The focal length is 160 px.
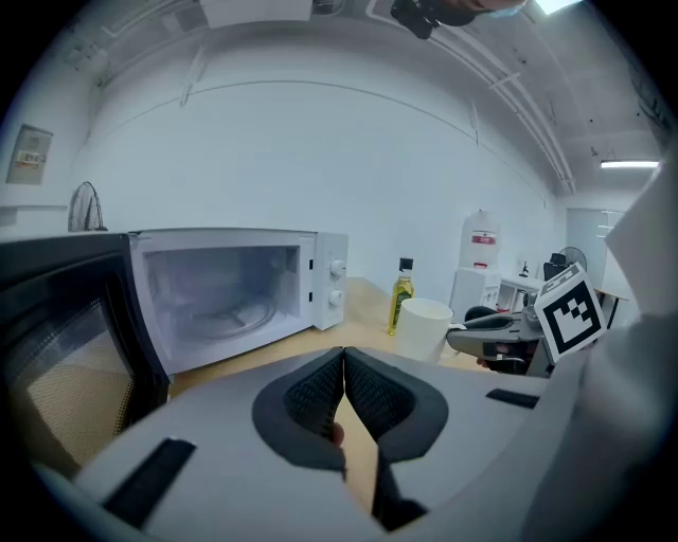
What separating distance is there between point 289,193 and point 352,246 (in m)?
0.494

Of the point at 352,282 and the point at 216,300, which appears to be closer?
the point at 216,300

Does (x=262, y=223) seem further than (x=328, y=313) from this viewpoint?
Yes

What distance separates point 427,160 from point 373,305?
1.181 meters

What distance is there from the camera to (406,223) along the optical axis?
1.042 meters

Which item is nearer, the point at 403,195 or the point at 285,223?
the point at 285,223

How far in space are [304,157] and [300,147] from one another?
71 mm

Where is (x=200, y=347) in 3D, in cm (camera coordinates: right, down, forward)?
(-24.6, 13.8, 21.3)

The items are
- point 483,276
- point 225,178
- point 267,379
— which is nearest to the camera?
point 267,379

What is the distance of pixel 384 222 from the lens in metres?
1.008

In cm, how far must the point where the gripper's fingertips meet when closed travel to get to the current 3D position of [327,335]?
29.6

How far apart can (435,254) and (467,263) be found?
0.325m

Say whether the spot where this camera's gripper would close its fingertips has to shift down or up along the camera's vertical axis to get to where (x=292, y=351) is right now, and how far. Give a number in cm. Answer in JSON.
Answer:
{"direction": "down", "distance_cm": 12.1}

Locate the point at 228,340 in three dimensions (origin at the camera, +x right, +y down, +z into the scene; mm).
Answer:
(-211, 134, 251)

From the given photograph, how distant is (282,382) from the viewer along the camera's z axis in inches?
2.50

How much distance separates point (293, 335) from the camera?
0.365m

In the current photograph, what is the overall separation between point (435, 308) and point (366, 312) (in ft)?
1.018

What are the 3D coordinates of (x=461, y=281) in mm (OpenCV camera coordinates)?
(1018, 95, 1154)

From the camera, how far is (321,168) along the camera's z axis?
2.835 feet

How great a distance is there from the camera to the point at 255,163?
77.6 cm

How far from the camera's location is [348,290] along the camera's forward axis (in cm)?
75.0

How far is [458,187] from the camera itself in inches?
42.78

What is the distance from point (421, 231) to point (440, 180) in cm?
46.5

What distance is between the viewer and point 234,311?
1.167ft

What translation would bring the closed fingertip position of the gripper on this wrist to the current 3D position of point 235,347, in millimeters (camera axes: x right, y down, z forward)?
(-207, 96, 146)

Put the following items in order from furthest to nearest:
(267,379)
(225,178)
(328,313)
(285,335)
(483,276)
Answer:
1. (483,276)
2. (225,178)
3. (328,313)
4. (285,335)
5. (267,379)

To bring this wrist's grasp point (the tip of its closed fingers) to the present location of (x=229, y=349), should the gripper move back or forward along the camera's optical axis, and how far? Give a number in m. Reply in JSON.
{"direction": "forward", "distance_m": 0.137}
